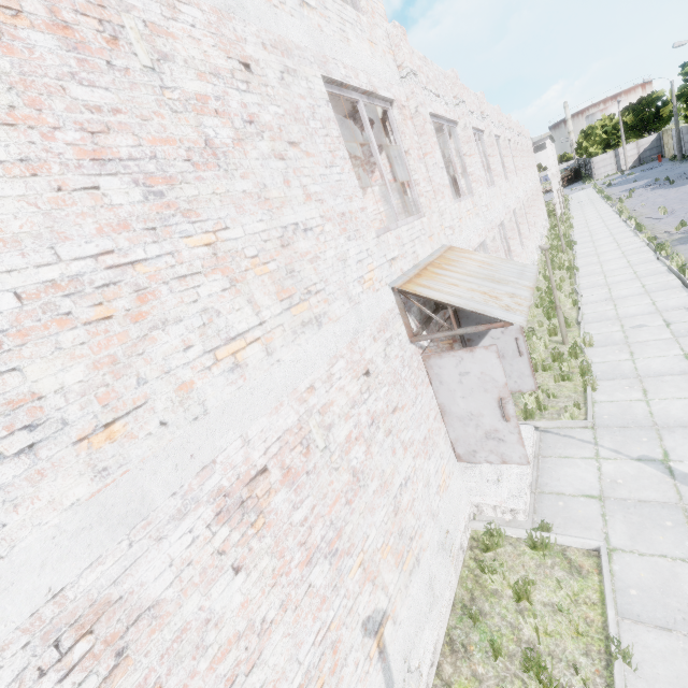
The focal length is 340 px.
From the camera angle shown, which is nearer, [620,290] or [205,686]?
[205,686]

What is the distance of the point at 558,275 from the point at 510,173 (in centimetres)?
590

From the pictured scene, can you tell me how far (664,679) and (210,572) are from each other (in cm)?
503

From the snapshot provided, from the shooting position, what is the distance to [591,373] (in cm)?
842

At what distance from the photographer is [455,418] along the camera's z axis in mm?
5883

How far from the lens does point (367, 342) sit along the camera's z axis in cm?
443

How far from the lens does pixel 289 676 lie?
2756 mm

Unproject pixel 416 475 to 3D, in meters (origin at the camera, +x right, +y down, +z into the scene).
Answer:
(1.04, 1.89, 4.94)

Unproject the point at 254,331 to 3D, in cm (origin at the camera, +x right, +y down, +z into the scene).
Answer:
(-78, -11, 301)

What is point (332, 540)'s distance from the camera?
3.38 metres

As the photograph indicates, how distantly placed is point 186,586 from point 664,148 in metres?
75.9

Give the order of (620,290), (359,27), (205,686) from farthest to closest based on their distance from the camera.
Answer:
(620,290), (359,27), (205,686)

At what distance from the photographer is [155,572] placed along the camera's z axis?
211 centimetres

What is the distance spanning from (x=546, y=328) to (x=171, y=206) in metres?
12.5

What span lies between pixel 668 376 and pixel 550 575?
6.01 meters

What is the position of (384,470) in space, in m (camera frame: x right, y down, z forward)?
(0.50, 1.58, 4.30)

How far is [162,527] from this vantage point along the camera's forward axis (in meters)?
2.19

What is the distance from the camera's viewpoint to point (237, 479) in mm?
2652

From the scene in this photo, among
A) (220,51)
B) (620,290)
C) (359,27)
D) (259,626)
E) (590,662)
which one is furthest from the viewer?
(620,290)

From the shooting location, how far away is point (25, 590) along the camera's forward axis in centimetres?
166

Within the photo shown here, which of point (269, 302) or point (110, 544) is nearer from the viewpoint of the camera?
point (110, 544)

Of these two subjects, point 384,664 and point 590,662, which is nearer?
point 384,664

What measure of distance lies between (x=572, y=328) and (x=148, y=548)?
1365 centimetres
